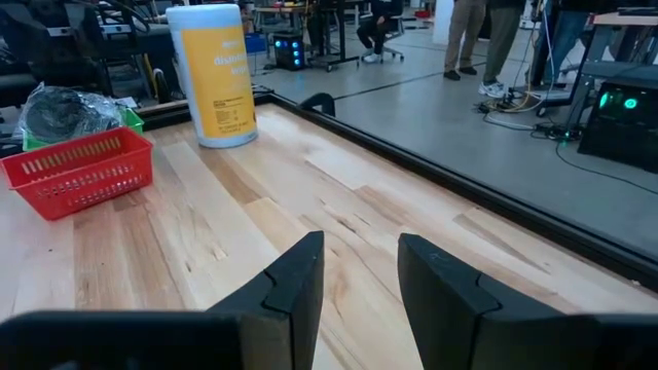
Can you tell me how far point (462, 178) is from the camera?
419 mm

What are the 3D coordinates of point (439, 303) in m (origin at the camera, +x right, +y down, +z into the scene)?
(0.025, 0.026, 0.074)

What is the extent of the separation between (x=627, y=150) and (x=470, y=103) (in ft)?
4.992

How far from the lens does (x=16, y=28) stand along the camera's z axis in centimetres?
37.5

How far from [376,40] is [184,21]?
198.95 inches

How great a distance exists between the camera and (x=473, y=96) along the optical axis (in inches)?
145.21

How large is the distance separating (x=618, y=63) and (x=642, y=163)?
0.734 meters

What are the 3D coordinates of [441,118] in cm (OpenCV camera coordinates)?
(107.3, -65.0, 316.7)

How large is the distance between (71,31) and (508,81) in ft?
14.092

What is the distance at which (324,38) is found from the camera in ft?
16.906

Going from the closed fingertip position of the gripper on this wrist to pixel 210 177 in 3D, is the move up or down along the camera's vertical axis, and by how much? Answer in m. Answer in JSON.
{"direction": "up", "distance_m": 0.032}

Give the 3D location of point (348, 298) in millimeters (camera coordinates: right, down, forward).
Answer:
(16, 95, 283)

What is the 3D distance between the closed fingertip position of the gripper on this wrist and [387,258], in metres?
0.224

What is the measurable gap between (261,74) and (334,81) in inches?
51.09

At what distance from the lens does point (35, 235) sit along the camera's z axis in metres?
0.376

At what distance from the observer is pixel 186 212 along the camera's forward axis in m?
0.405

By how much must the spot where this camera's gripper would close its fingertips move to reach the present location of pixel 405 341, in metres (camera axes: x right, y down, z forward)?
(0.046, 0.096, 0.137)

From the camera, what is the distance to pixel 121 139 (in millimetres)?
507

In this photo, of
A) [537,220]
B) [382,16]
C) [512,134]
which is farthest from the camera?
[382,16]

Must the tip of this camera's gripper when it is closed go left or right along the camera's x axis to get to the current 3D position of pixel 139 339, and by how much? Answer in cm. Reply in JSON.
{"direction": "left", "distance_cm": 3.1}

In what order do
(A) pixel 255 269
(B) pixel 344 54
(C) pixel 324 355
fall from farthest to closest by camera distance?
(B) pixel 344 54 > (A) pixel 255 269 > (C) pixel 324 355

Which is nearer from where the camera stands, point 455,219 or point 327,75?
point 455,219

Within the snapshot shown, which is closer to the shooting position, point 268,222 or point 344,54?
point 268,222

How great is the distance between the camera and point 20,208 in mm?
426

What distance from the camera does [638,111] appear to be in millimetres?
2128

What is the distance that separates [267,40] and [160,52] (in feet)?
17.145

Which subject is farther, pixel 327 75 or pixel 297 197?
pixel 327 75
